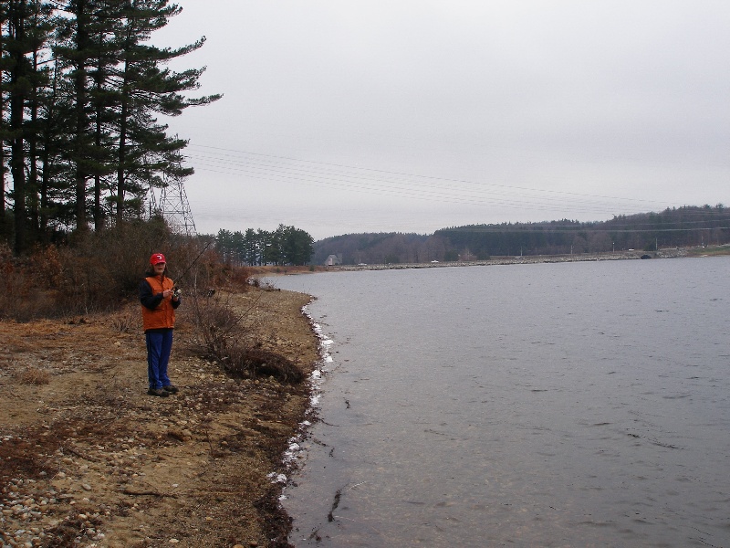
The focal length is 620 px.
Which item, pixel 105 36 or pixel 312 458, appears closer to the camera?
pixel 312 458

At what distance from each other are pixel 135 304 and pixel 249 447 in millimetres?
11020

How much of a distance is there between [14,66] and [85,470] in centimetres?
2084

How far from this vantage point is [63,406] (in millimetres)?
8219

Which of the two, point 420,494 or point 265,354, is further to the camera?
point 265,354

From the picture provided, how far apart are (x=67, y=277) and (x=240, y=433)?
1271cm

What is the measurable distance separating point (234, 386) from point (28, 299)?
32.3 feet

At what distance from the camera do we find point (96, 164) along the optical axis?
22781 millimetres

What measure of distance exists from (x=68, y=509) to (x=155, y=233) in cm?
1706

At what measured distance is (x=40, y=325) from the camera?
14.4 meters

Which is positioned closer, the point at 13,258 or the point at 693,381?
the point at 693,381

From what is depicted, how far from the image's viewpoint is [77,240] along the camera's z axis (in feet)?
71.4

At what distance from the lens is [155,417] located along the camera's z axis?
8500mm

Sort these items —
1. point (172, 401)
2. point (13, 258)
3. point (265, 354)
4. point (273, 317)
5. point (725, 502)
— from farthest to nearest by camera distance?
point (273, 317) → point (13, 258) → point (265, 354) → point (172, 401) → point (725, 502)

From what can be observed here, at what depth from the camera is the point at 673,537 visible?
6.63 metres

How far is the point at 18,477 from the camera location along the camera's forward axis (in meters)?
5.72

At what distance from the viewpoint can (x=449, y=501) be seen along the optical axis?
7352 mm

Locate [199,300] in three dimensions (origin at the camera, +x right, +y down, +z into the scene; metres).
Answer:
(-3.71, 0.58, 13.88)

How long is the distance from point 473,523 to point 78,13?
24.8 m

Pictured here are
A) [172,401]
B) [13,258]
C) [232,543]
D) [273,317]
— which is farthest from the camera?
[273,317]

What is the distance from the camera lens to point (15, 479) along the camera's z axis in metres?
5.66

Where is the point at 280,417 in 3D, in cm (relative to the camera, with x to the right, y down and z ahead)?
(-139, 237, 1022)

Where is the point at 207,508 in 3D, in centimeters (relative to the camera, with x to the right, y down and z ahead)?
(-161, 240, 635)
